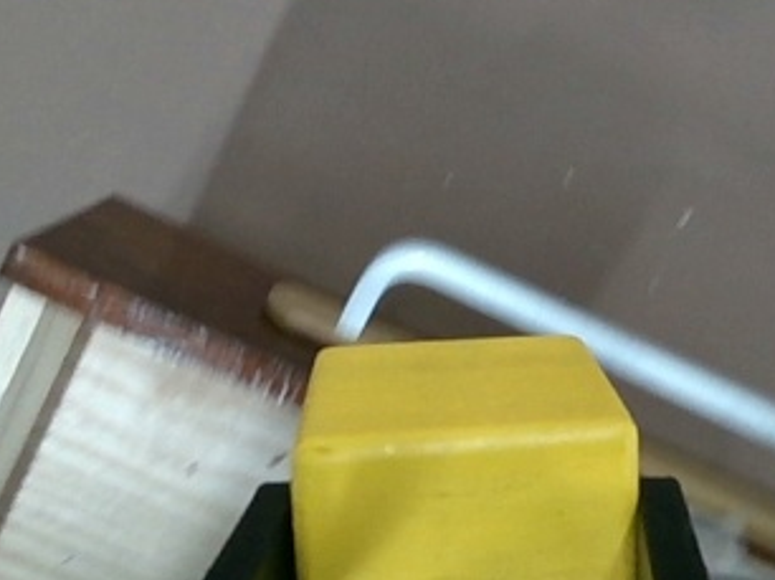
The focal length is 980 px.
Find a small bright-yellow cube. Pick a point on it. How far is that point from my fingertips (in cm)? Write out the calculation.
Where the fingertips would meet: pixel (468, 525), depth ≈ 16.4 cm
Small bright-yellow cube: pixel (467, 543), depth ≈ 13.8 cm
Ahead = object depth - fingertip depth = 13.8 - 16.4 = -2.6 cm
Right of the fingertips ≈ 0.2 cm
Down from the fingertips ≈ -0.7 cm
Distance = √(ahead² + right² + down²) = √((-2.6)² + 0.2² + (-0.7)²) = 2.7 cm
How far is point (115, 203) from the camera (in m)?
0.298
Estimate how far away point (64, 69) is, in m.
0.399
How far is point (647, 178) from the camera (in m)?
0.426
